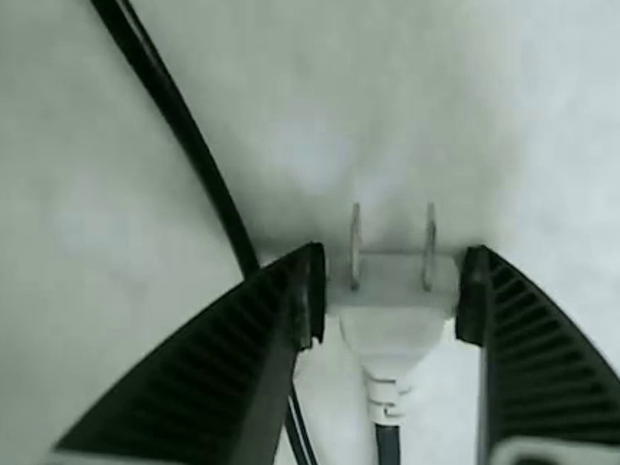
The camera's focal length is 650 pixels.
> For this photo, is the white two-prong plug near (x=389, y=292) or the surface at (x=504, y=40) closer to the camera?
the surface at (x=504, y=40)
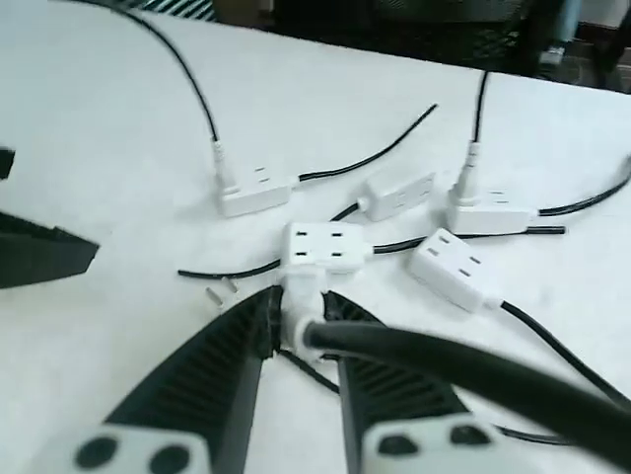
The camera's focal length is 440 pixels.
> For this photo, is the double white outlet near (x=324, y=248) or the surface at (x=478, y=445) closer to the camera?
the surface at (x=478, y=445)
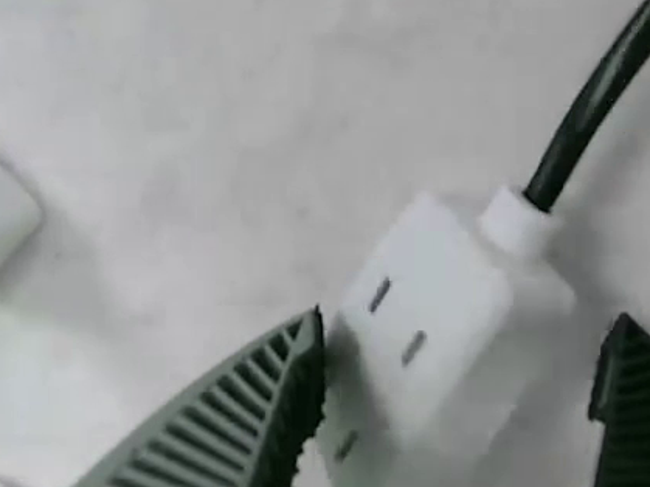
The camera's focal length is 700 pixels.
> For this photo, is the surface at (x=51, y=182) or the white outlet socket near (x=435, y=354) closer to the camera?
the white outlet socket near (x=435, y=354)
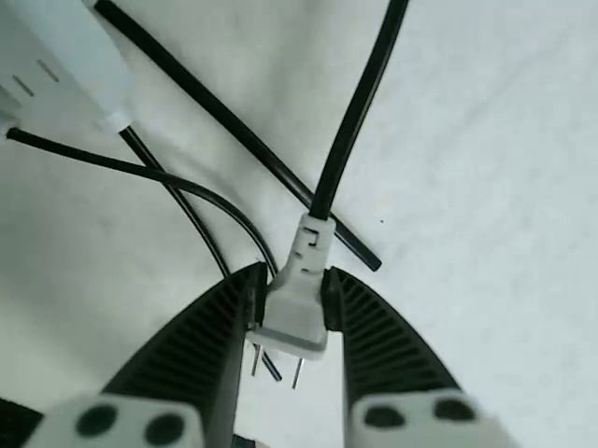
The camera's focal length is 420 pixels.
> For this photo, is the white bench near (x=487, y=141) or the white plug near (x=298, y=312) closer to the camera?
the white plug
